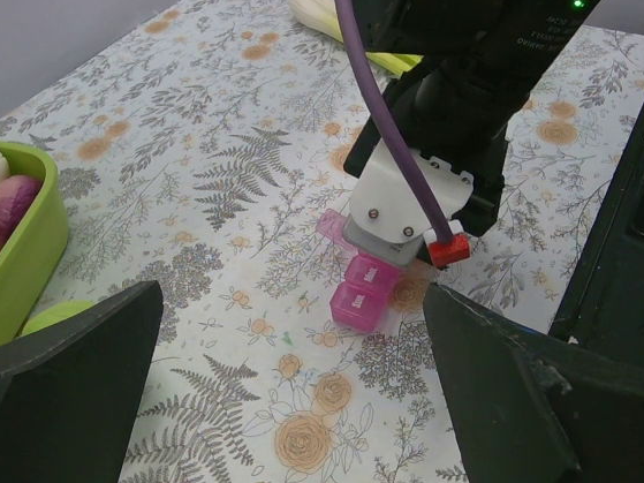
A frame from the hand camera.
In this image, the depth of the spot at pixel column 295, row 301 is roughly 39 centimeters.
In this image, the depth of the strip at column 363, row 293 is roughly 36 centimeters.
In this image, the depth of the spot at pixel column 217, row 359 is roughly 36 centimeters.
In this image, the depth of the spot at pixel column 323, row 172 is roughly 48 centimeters.
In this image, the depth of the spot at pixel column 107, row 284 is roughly 41 centimeters.
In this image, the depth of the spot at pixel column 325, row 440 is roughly 32 centimeters.
